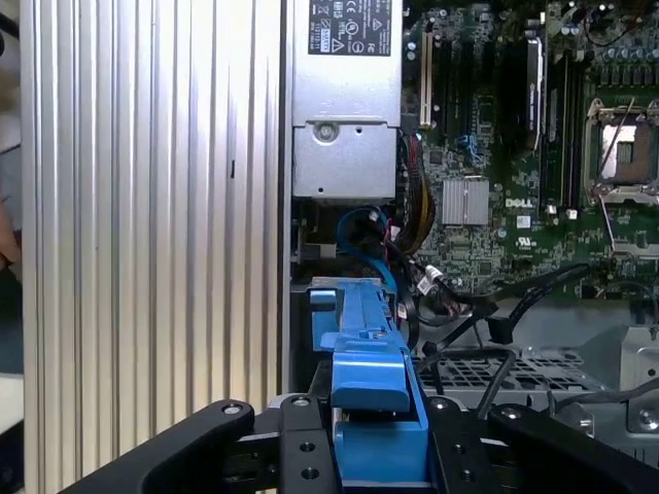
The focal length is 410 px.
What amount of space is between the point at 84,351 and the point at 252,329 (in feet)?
0.580

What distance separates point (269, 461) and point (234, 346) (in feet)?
1.078

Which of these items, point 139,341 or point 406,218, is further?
point 139,341

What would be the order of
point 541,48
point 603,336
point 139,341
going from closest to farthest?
point 541,48 < point 603,336 < point 139,341

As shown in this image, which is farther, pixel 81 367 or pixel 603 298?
pixel 81 367

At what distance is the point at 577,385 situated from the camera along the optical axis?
0.334 meters

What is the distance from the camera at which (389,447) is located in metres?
0.103

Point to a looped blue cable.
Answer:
[361,232]

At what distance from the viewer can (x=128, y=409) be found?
1.380 feet

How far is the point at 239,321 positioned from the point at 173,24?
12.12 inches

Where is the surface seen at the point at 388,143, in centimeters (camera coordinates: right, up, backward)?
(3.5, 6.5, -24.6)

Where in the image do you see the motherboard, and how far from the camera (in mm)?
[515,206], 389 mm

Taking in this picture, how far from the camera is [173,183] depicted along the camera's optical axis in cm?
41.4

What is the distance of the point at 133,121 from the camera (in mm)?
412

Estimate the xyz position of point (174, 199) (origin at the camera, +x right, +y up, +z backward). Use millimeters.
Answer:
(-159, 53, -415)

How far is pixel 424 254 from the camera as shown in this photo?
1.288 feet

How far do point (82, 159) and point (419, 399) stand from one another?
0.428 meters

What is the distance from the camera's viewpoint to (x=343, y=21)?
24.1 cm

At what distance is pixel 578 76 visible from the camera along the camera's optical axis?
37.5cm
